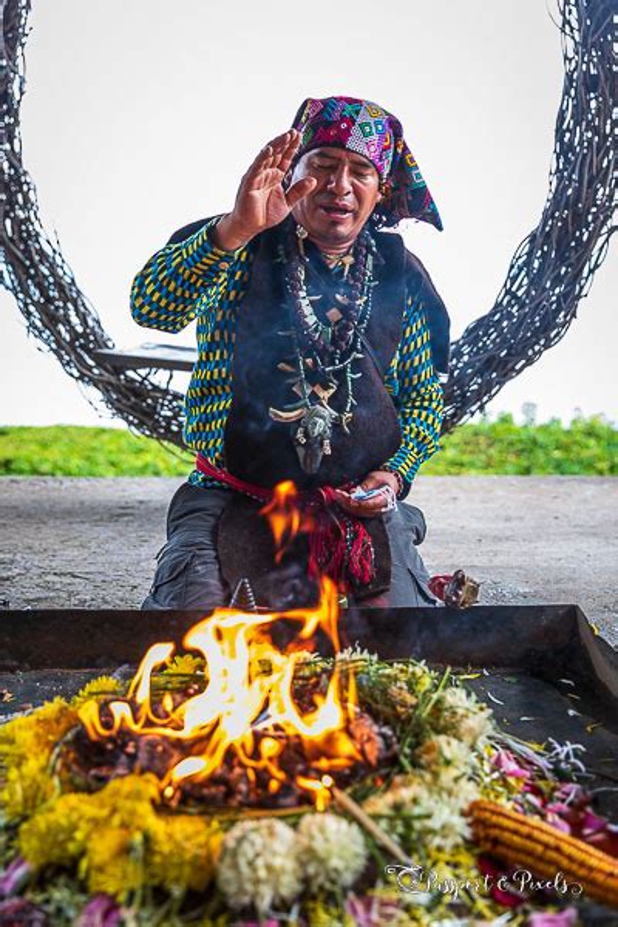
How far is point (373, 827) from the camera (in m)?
1.168
